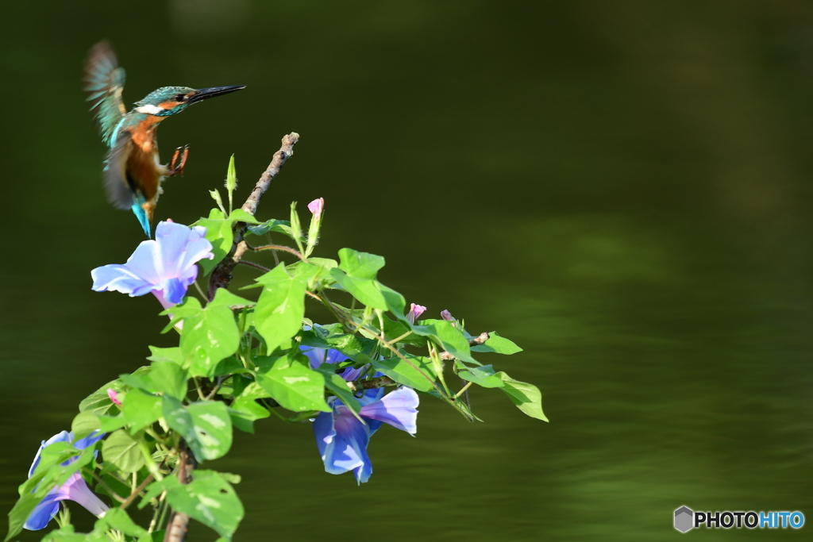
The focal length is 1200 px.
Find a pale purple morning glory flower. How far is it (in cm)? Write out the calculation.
Pixel: (354, 431)
Edge pixels: (356, 479), (361, 367)
Size in the image = √((361 - 356)² + (479 - 367)²) = 112 px
True size ≈ 6.8 cm
Distance = focal length × true size / size in the image = 1200 × 6.8 / 112 = 72.9 cm
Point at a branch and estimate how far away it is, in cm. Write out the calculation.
Pixel: (251, 209)
Edge pixels: (209, 297), (292, 132)
Size in the image = √((292 - 209)² + (297 - 132)²) = 185 px
True size ≈ 11.2 cm
Distance = focal length × true size / size in the image = 1200 × 11.2 / 185 = 72.6 cm
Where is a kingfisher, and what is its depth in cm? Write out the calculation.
Pixel: (136, 133)
Edge pixels: (108, 42), (150, 236)
Size in the image = √((150 - 108)² + (236 - 42)²) = 198 px
True size ≈ 14.3 cm
Distance = focal length × true size / size in the image = 1200 × 14.3 / 198 = 86.7 cm
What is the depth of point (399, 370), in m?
0.735
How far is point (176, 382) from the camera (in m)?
0.654
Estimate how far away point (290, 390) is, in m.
0.666
